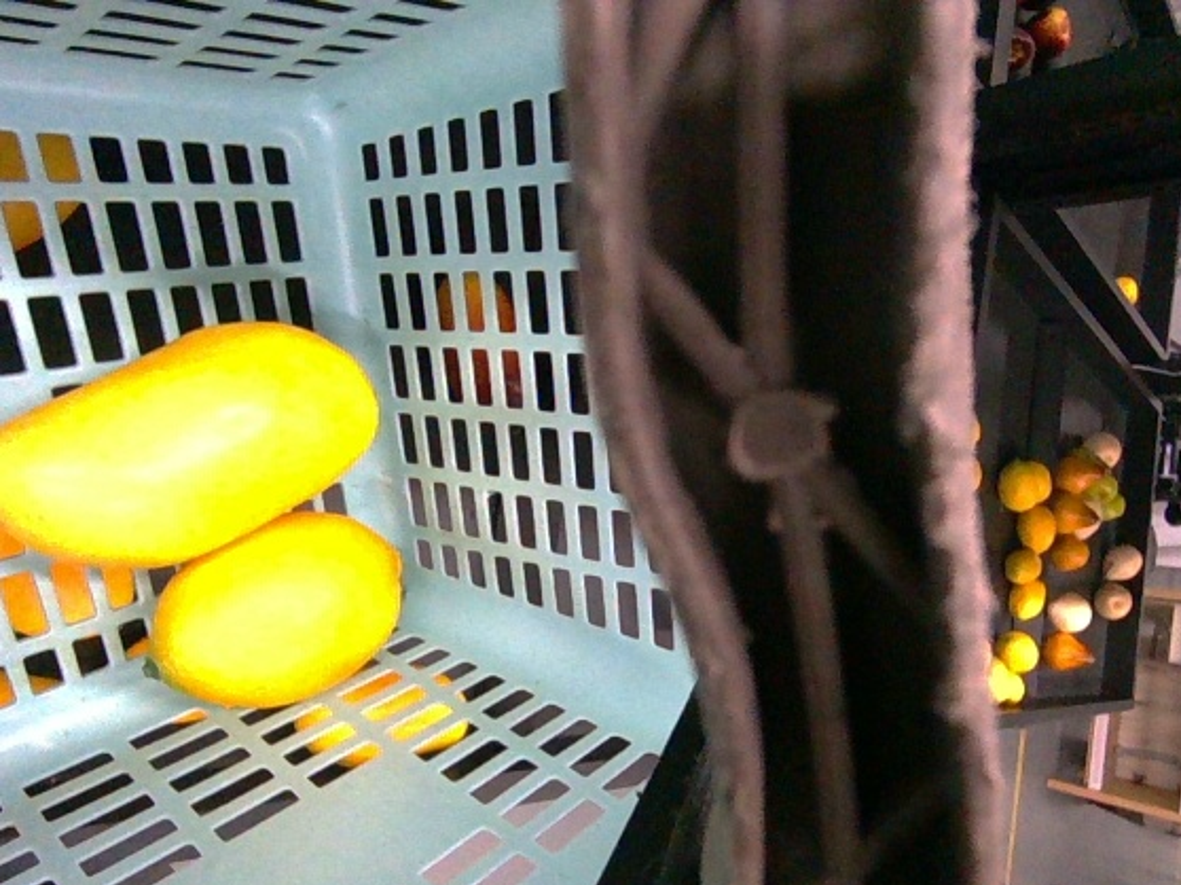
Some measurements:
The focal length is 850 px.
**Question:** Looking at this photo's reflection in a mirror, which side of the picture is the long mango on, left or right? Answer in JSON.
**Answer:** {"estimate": "right"}

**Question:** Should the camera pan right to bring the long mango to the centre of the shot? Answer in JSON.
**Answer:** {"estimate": "no"}

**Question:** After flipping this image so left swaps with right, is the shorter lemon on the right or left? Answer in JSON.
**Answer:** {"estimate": "right"}

